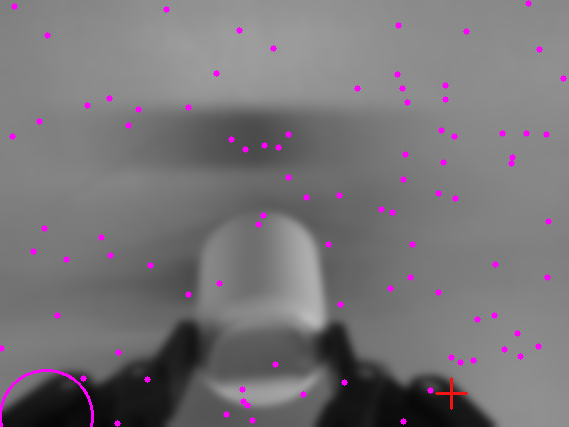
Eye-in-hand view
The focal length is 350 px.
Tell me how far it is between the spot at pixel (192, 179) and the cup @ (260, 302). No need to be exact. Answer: 4 inches
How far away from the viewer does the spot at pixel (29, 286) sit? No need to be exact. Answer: 8 inches
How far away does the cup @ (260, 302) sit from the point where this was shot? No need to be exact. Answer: 5 inches
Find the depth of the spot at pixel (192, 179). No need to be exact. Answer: 8 inches
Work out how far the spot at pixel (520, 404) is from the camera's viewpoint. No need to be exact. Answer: 11 inches
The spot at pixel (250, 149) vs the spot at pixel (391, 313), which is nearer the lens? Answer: the spot at pixel (250, 149)
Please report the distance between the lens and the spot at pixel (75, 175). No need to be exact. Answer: 7 inches
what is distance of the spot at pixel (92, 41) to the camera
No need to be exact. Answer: 7 inches
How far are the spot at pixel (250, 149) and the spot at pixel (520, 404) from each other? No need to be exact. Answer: 12 inches
